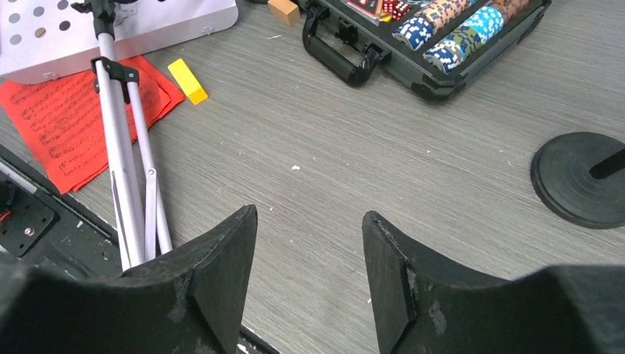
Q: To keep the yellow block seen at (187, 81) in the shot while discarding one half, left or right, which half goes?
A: Right.
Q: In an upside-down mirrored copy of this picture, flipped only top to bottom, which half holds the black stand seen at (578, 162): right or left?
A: Right.
